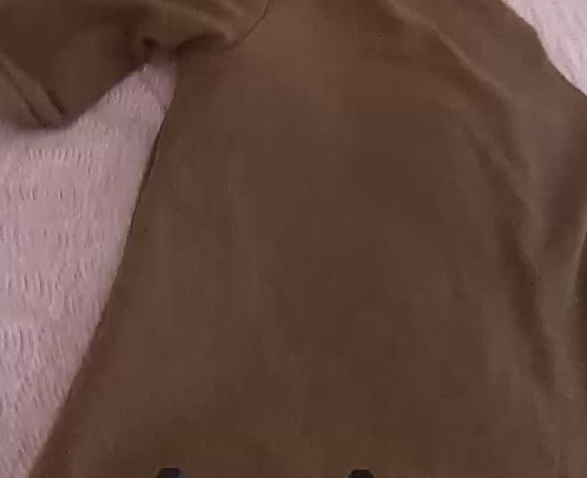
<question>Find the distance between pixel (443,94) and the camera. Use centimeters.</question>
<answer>Estimated at 39.3 centimeters.</answer>
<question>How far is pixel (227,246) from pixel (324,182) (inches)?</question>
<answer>approx 2.8 inches</answer>
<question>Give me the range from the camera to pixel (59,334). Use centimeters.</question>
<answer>Around 21.5 centimeters.</answer>
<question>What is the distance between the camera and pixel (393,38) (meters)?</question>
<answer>About 0.398 meters from the camera.</answer>
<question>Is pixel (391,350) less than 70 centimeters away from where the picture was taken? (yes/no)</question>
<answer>Yes.</answer>
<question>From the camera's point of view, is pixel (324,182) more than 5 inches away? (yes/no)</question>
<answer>Yes.</answer>
